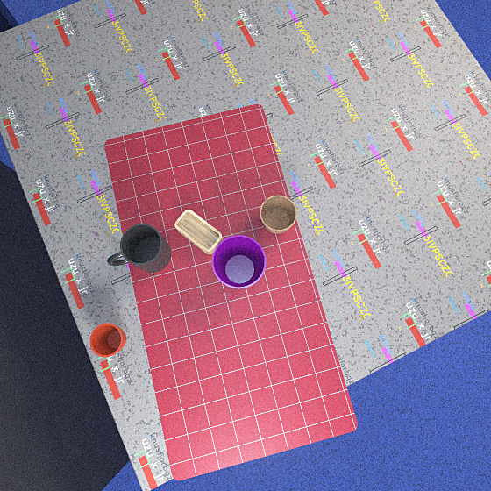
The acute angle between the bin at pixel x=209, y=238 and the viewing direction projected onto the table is 51°.
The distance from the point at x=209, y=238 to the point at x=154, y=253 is 109 millimetres.
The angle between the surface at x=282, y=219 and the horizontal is 0°.
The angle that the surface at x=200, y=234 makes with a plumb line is 90°.
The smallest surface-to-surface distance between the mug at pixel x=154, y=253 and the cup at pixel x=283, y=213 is 180 millimetres.
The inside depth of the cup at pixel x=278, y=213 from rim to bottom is 48 millimetres.
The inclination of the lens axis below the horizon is 78°.
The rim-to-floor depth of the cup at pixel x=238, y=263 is 85 millimetres.
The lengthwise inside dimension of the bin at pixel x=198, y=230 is 80 millimetres.
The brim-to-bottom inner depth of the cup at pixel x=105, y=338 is 55 millimetres.
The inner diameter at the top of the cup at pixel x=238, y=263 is 87 millimetres.
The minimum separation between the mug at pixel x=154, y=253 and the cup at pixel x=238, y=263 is 89 millimetres.
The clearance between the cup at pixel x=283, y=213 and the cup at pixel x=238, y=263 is 47 millimetres.
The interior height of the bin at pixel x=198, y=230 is 24 millimetres.
